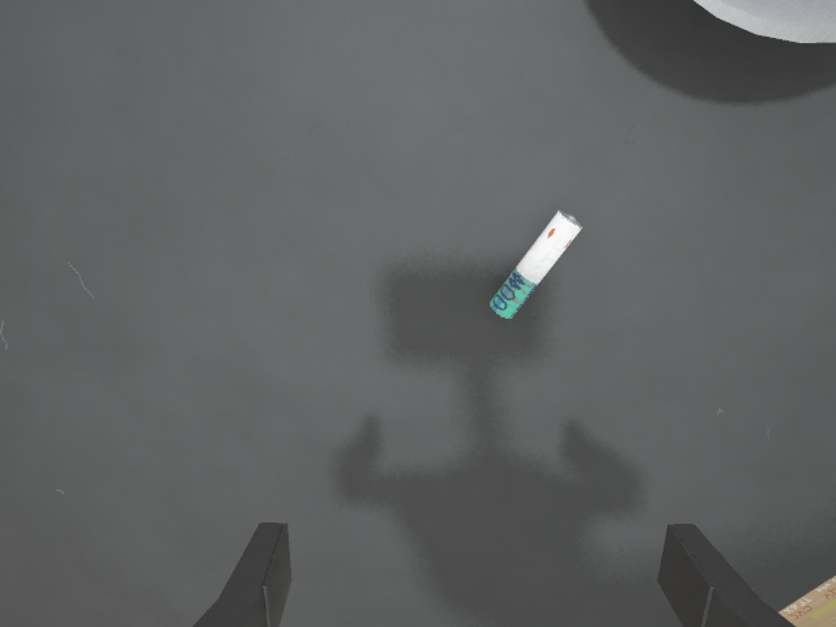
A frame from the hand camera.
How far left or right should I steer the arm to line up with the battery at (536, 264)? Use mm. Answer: Right 32 millimeters
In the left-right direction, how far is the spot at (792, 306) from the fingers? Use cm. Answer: Right 13.1 centimeters
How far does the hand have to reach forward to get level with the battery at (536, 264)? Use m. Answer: Roughly 0.098 meters
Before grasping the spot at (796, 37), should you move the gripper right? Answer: Yes
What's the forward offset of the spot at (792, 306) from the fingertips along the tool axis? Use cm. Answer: Roughly 10.0 centimeters
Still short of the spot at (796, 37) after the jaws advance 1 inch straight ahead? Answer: Yes
